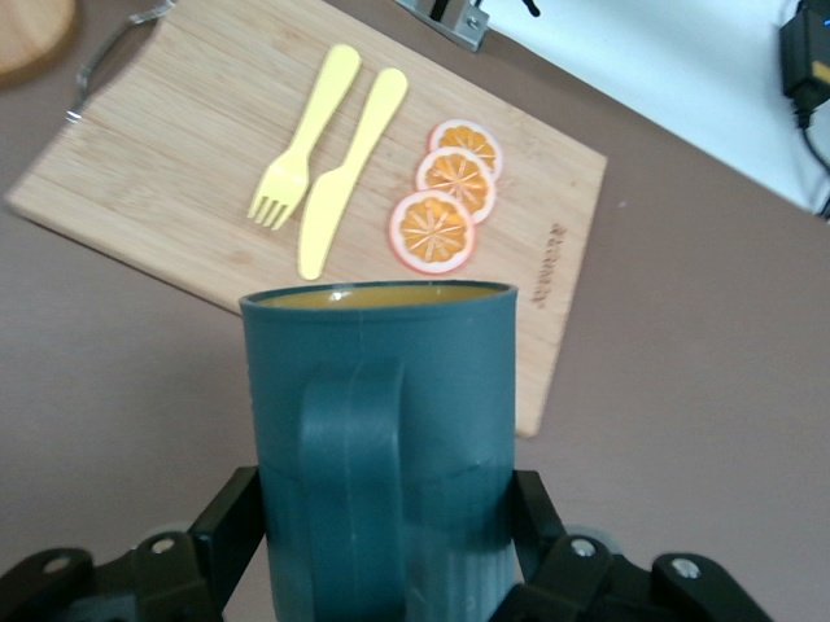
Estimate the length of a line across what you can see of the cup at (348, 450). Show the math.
Real span: about 6.7 cm
Endpoints: (257, 450), (512, 450)
Span in pixels = 512 - 257 = 255 px
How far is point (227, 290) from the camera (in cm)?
28.6
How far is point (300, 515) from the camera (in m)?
0.119
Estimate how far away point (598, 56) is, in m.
0.478
